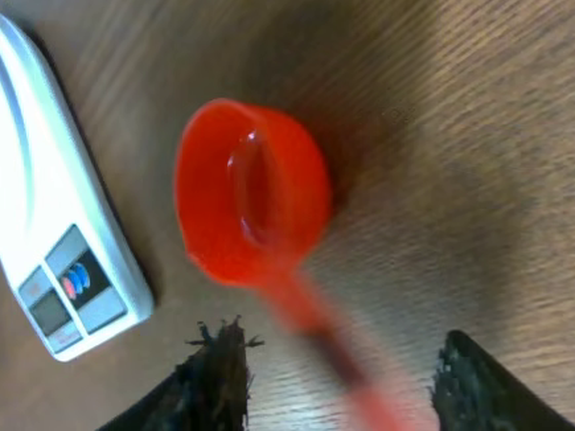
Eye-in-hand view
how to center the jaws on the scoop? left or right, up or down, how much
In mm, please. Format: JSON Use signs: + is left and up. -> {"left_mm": 33, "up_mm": 11}
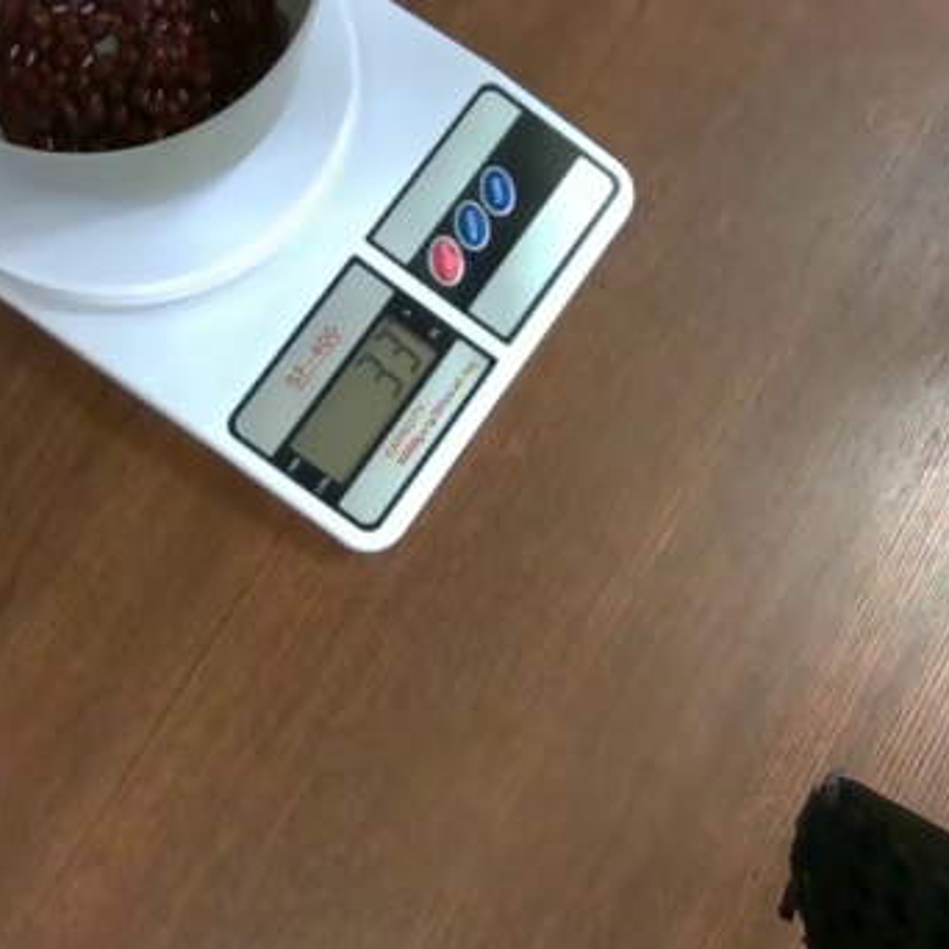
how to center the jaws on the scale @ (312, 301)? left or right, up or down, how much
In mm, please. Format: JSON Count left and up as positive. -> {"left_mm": 24, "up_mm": 5}
